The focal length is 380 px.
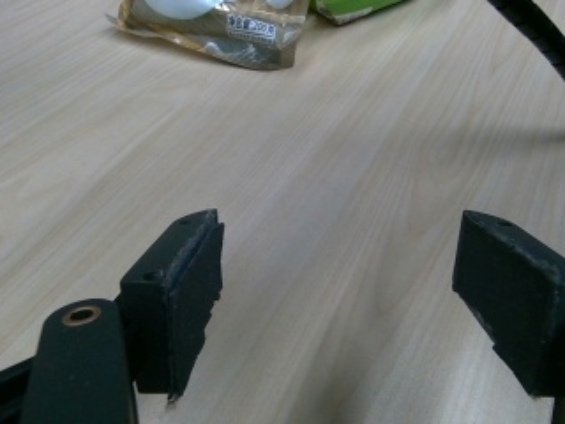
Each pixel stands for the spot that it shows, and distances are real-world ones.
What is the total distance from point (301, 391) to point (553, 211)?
0.491 feet

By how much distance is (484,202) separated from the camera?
187 mm

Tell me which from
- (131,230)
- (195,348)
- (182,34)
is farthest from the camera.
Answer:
(182,34)

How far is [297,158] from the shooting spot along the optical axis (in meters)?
0.21

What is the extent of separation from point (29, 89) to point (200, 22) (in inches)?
4.68

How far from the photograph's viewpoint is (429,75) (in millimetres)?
251

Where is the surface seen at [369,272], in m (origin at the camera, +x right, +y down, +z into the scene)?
(0.039, 0.027, 0.167)

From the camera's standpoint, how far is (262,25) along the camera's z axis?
24.9 centimetres

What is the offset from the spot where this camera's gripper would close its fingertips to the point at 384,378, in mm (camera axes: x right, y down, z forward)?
(21, 55, 28)

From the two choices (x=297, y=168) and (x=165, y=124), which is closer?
(x=297, y=168)

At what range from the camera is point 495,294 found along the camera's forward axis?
0.08m

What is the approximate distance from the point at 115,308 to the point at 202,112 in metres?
0.18

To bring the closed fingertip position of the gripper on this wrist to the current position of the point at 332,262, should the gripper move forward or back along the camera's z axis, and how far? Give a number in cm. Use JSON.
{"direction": "forward", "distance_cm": 5.8}

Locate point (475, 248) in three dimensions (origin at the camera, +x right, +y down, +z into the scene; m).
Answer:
(0.047, 0.009, 0.091)

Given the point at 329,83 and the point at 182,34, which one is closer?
the point at 329,83

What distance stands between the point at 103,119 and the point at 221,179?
0.09 metres

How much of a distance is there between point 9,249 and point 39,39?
188mm

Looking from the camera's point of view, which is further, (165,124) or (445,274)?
(165,124)

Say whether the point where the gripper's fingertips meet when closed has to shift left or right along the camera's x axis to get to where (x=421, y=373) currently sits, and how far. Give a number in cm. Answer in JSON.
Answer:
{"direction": "right", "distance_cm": 3.6}

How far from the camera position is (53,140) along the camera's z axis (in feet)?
0.74

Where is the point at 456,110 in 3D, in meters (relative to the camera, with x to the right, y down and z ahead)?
(0.107, -0.063, 0.229)

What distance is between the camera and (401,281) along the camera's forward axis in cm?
16.4

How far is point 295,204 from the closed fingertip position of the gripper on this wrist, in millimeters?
80

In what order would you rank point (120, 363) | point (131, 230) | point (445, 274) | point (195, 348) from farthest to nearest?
point (131, 230) > point (445, 274) > point (195, 348) > point (120, 363)

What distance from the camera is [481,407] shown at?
13.3 centimetres

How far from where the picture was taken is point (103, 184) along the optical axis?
204mm

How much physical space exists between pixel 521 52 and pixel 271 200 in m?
0.22
